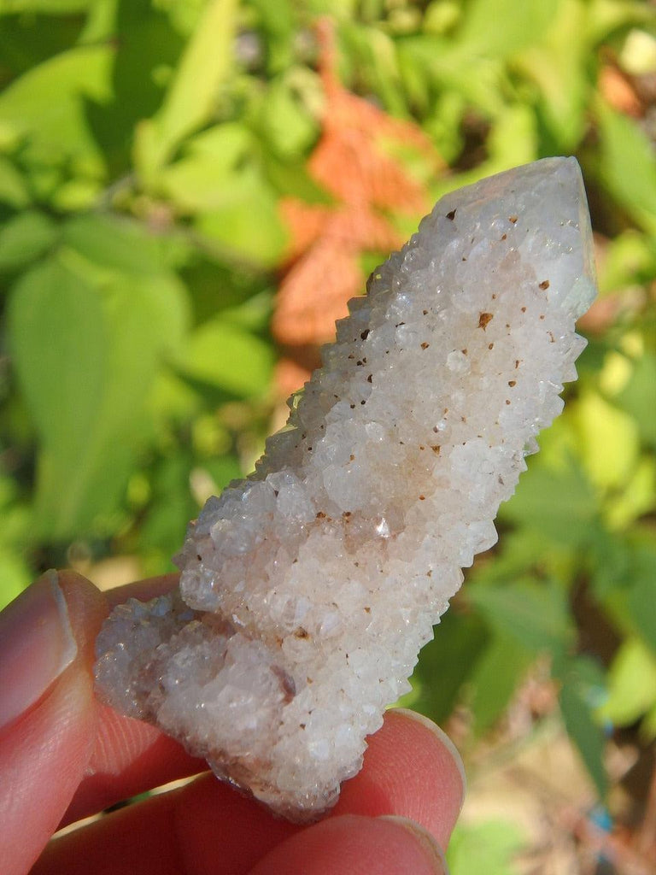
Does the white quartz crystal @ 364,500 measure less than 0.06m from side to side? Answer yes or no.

Yes.

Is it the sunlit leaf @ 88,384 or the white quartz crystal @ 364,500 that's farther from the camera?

Seen from the camera, of the sunlit leaf @ 88,384 and the white quartz crystal @ 364,500 the further one is the sunlit leaf.

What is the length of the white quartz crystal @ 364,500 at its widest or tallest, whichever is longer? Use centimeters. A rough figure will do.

The maximum extent of the white quartz crystal @ 364,500 is roughly 8cm.

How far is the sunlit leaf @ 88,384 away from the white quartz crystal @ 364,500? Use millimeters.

Measured in 3D, the distance from the sunlit leaf @ 88,384 to the white quartz crystal @ 364,500 is 79mm.

